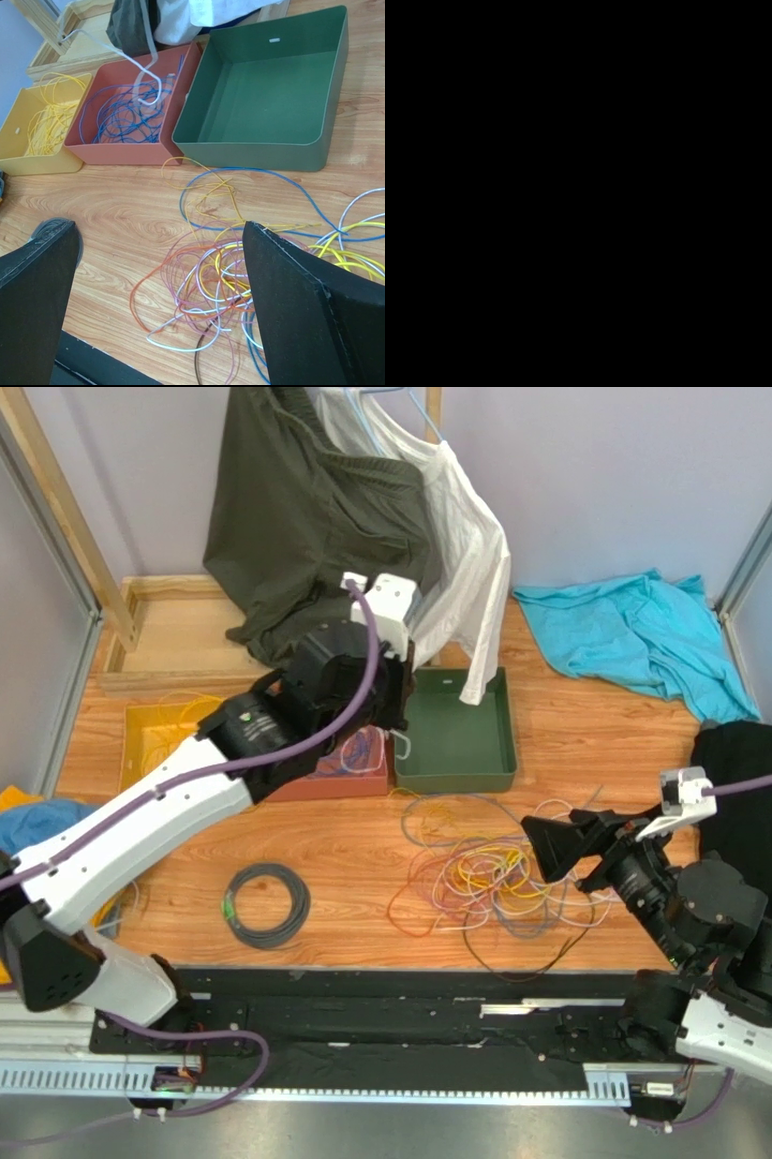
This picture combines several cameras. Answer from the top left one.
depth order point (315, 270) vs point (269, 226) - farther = point (269, 226)
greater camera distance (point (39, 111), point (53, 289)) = point (39, 111)
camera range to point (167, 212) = 47.2 cm
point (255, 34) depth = 49.4 cm
